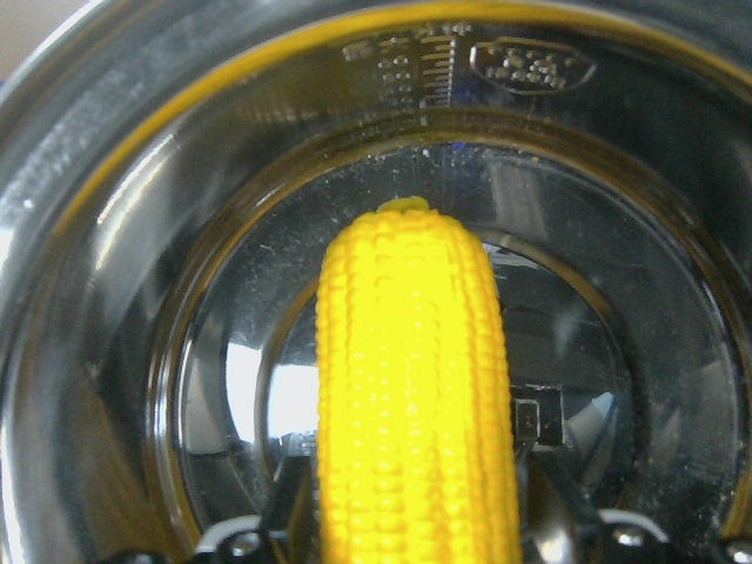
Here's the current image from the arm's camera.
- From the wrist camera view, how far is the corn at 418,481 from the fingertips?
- From the end effector fingertips to the corn at 418,481 it is 31mm.
